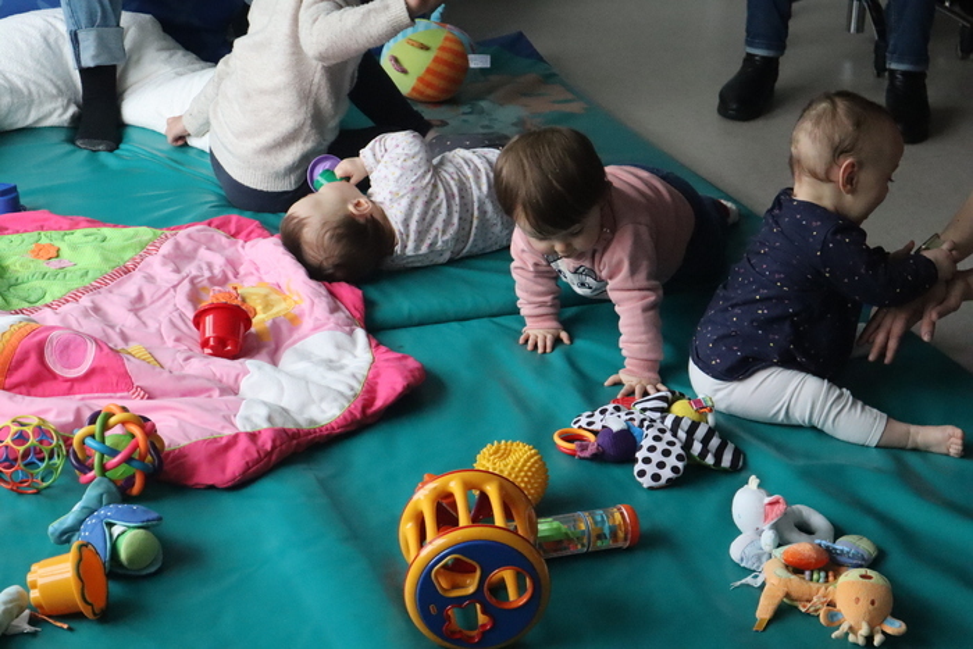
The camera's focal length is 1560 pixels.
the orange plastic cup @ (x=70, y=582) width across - 0.08 metres.
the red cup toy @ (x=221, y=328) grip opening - 0.07 metres.
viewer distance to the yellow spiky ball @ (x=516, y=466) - 1.69 metres.
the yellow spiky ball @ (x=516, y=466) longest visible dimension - 0.08 metres.
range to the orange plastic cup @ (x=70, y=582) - 1.53 metres.
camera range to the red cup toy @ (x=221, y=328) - 1.90 metres.
